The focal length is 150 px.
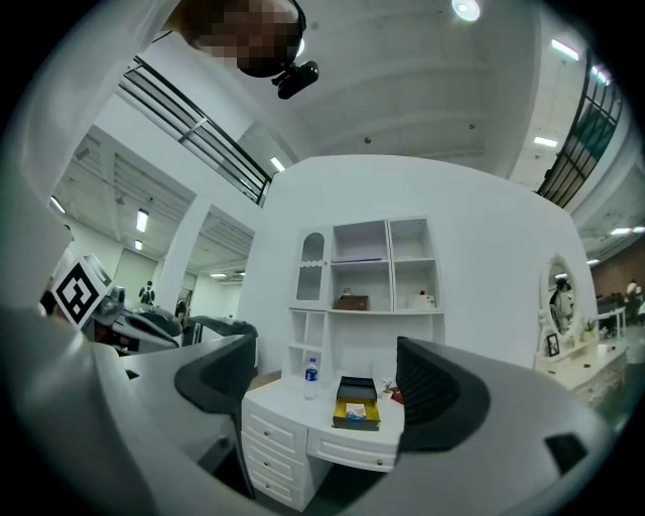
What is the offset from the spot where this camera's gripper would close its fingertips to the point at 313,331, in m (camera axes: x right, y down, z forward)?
(-0.083, 0.541, 1.068)

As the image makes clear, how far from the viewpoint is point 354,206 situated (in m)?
1.514

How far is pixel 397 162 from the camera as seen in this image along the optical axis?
5.023 feet

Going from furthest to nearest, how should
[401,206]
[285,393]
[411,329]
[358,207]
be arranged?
[358,207]
[401,206]
[411,329]
[285,393]

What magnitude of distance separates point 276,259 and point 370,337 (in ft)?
4.177

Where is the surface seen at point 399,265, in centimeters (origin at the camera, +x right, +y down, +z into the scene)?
(49.3, 4.5, 94.1)

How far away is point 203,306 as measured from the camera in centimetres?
468.8

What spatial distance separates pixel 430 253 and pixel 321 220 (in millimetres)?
1120

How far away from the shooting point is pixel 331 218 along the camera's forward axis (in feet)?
5.205

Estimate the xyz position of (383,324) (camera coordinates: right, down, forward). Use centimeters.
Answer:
(42.9, 47.7, 101.9)

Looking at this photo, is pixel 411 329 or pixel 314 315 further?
pixel 314 315

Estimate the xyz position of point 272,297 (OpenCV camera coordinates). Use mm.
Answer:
(-554, 415, 1535)

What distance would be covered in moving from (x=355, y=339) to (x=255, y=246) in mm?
1755

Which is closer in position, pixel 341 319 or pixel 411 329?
pixel 411 329

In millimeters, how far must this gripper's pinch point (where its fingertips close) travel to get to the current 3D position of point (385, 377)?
924

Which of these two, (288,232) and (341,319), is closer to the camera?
(341,319)

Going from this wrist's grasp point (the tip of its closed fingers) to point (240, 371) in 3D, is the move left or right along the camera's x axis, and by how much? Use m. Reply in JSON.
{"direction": "left", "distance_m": 0.037}

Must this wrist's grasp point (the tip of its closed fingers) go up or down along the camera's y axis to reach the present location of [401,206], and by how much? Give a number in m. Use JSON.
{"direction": "up", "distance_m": 0.542}

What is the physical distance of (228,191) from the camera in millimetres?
1767

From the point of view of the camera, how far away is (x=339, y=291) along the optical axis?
3.834 feet

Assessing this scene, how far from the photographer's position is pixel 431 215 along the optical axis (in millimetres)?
1113

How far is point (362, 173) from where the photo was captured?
1.677 metres

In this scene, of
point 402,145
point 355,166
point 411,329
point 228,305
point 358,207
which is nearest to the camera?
point 411,329

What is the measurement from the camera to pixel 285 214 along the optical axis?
1.995 m

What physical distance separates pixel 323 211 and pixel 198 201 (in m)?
1.500

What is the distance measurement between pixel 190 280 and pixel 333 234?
690.5cm

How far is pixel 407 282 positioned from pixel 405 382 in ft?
3.662
